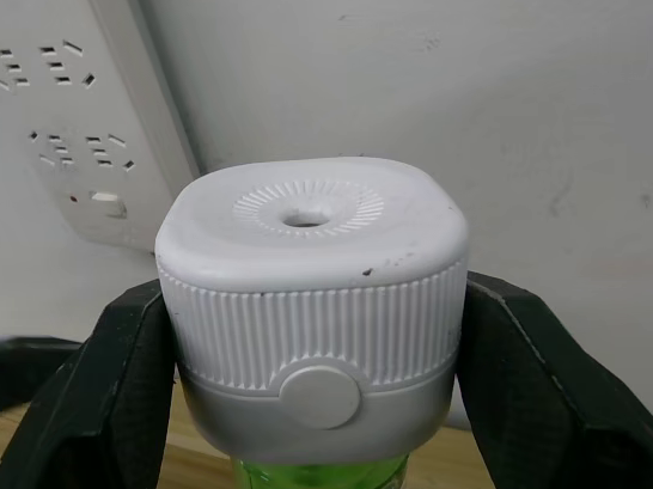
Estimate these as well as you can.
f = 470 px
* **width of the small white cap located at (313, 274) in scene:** 49 millimetres.
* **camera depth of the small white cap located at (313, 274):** 69 millimetres.
